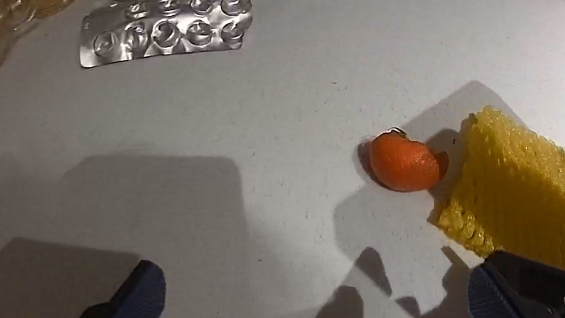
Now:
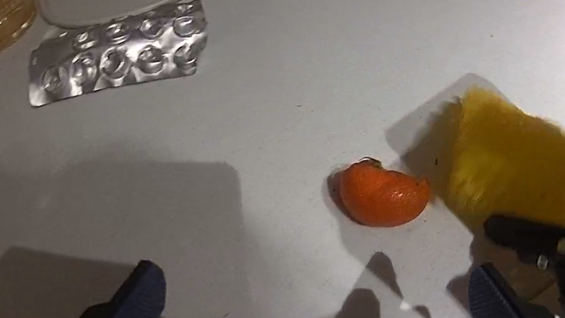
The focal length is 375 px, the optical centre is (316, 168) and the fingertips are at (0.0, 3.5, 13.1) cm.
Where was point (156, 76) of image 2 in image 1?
[204, 48]
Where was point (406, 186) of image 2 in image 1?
[427, 155]
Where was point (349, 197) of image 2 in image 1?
[377, 162]
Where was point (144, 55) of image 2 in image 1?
[194, 28]
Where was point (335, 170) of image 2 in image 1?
[365, 140]
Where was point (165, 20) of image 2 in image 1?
out of view
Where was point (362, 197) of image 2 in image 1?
[389, 161]
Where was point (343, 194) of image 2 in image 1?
[372, 159]
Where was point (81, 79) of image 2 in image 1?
[131, 46]
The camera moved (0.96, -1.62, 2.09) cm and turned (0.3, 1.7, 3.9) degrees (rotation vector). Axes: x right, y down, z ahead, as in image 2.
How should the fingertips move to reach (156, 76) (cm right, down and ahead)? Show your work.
Match in image 1: (204, 48)
Lens distortion: too large to triangulate
Estimated depth ≈ 19.4 cm
Right of the camera ≈ -9.1 cm
Down from the camera ≈ -5.2 cm
From the fingertips = (right, down, depth) − fingertips = (-9.1, -5.2, 19.4) − (0.0, 3.5, 13.1) = (-9.1, -8.7, 6.3) cm
Between the fingers? no
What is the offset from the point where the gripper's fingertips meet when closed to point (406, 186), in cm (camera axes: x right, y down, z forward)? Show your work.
Match in image 1: (427, 155)
Lens distortion: small
With the camera's turn undone = (427, 155) rotated by (-0.3, -1.7, -3.9) degrees = (414, 150)
Parallax in y = 150 − 186 = -36 px
Pixels from centre = 150 − 168 = -18 px
Depth = (focal length × move down − pixels from centre × move ahead) ÷ parallax = (375 × (-1.62) − (-18) × 2.09) ÷ (-36) = (-607.5 − (-37.62)) ÷ (-36) = -569.88 ÷ (-36) = 15.8 cm
Right of the camera = (x − centre x) × depth ÷ focal length = (406 − 316) × 15.8 ÷ 375 = 3.8 cm
Down from the camera = (y − centre y) × depth ÷ focal length = (186 − 168) × 15.8 ÷ 375 = 0.8 cm
From the fingertips = (right, down, depth) − fingertips = (3.8, 0.8, 15.8) − (0.0, 3.5, 13.1) = (3.8, -2.7, 2.7) cm
Between the fingers? no
